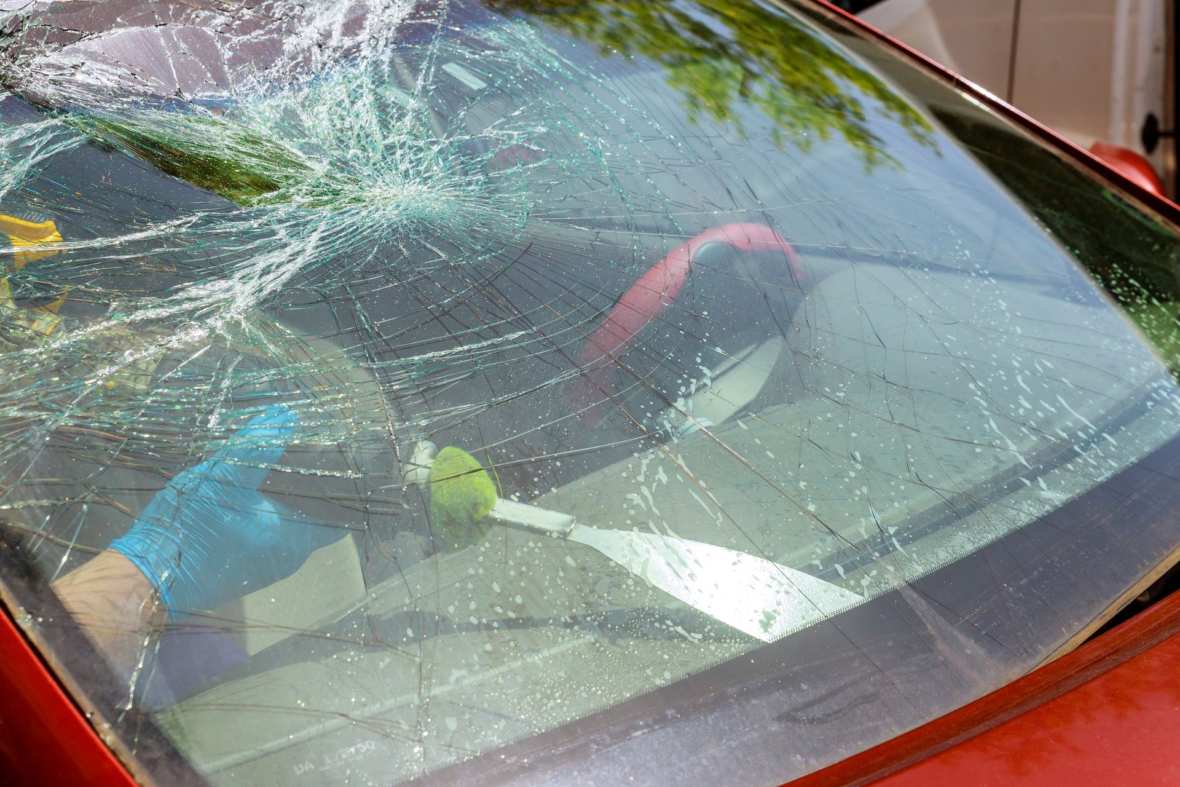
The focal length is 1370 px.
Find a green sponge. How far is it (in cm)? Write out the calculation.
Position in the image: (459, 497)
Endpoints: (453, 446), (463, 545)
Size in the image = √((463 - 453)² + (545 - 446)²) = 100 px
Actual size ≈ 7.9 cm
Distance = focal length · actual size / size in the image = 1370 · 7.9 / 100 = 108.2 cm
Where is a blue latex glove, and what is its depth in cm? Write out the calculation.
Position in the image: (224, 524)
Endpoints: (156, 588), (297, 430)
Size in the image = √((297 - 156)² + (588 - 430)²) = 212 px
Actual size ≈ 16.1 cm
Distance = focal length · actual size / size in the image = 1370 · 16.1 / 212 = 104.0 cm
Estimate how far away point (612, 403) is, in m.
1.15
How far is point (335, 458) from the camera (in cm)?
108.3
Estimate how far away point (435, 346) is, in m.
1.15
